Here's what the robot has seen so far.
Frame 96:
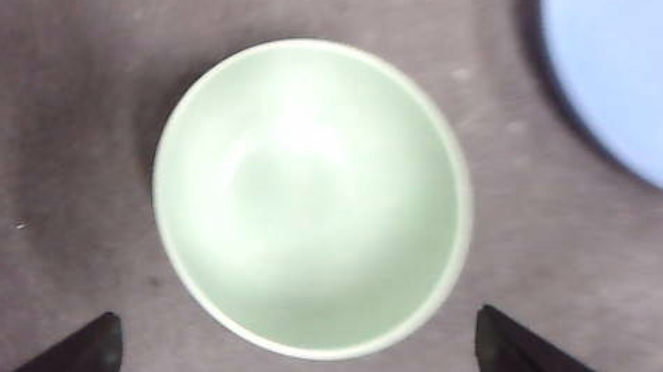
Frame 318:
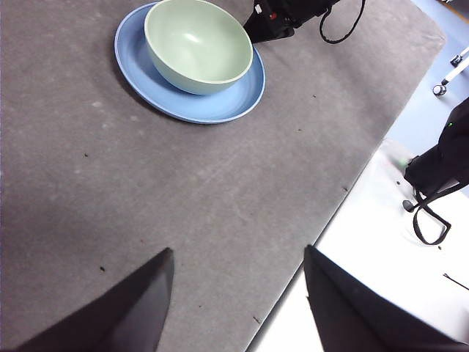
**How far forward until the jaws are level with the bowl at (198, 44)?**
I'd say 16.4 inches.

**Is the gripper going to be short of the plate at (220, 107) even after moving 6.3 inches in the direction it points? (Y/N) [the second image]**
Y

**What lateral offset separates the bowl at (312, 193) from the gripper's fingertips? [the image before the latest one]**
0.2 inches to the right to line up with the bowl at (312, 193).

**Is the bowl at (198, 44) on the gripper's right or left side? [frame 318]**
left

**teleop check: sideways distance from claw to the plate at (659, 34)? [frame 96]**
Should be 8.8 inches to the right.

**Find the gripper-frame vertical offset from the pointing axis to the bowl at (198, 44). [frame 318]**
Roughly 3.2 inches up.

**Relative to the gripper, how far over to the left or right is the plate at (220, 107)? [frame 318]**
About 1.1 inches to the left.

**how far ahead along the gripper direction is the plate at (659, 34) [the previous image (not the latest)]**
Estimated 11.9 inches.

